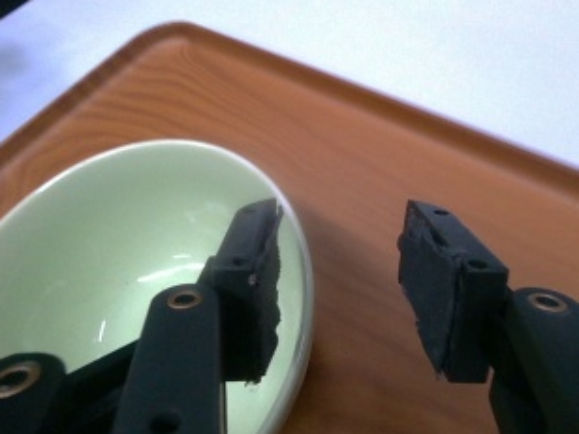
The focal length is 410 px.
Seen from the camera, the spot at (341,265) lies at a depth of 7 inches.
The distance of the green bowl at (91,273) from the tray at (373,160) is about 6 inches.
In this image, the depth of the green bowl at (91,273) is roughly 7 inches.
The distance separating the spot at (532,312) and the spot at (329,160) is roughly 6 inches.
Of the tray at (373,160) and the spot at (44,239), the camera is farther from the tray at (373,160).
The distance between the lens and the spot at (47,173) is 10 inches.
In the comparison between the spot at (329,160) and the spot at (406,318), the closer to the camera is the spot at (406,318).
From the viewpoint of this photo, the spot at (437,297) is 3 inches away.
